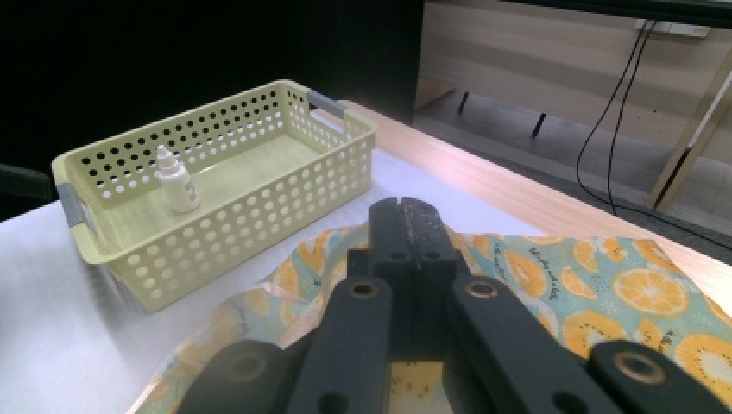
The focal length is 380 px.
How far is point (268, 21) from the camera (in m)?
0.893
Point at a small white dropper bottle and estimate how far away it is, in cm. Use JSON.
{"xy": [175, 181], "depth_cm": 41.3}
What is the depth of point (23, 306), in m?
0.359
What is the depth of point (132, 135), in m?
0.437
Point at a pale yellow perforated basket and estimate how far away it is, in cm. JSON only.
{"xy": [261, 214], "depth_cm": 35.9}
